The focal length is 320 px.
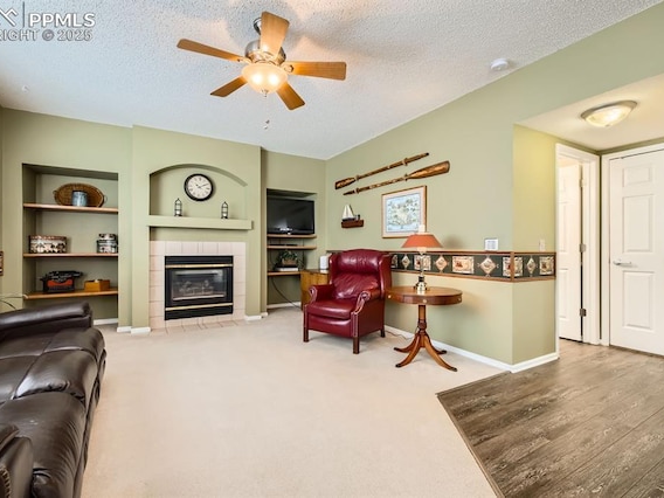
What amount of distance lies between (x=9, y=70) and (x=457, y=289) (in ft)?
15.2

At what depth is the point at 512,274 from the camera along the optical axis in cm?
285

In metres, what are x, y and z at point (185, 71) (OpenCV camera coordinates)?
(-1.30, -1.56, 2.75)

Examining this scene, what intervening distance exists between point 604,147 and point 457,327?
8.30 feet

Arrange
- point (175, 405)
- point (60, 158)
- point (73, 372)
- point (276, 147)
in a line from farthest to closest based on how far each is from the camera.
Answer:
point (276, 147) → point (60, 158) → point (175, 405) → point (73, 372)

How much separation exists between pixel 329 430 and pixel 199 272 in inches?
133

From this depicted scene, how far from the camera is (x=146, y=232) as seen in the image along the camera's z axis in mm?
4052

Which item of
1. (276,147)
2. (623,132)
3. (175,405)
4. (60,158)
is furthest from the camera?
(276,147)

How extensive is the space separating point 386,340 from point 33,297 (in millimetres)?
4126

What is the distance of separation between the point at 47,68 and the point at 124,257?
2.20 meters

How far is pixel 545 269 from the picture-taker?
3.12 m

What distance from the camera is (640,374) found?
275 cm

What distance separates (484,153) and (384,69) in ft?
4.07

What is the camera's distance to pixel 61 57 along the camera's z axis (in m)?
2.52

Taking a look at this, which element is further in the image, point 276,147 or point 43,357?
point 276,147

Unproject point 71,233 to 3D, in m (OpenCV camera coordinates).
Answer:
(-3.51, -0.21, 4.16)

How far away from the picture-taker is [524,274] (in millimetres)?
2946

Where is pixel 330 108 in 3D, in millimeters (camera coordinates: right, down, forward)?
(-24, -1568, 3525)

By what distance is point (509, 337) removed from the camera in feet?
9.38

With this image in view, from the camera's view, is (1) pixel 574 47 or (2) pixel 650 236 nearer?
(1) pixel 574 47

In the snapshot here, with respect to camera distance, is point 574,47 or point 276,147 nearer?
point 574,47

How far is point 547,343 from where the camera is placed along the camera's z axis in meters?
3.11

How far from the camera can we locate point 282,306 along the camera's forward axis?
5.73 metres
